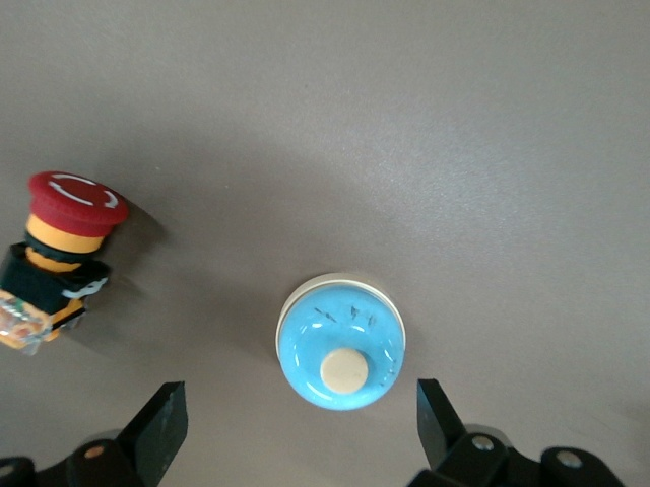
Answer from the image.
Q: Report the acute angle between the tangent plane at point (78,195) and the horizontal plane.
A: 82°.
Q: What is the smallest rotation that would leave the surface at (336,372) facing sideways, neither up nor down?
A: 82°.
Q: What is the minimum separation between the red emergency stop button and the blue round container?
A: 0.081 metres.
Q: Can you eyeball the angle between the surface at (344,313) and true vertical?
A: 53°.
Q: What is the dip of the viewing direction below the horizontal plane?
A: 81°.
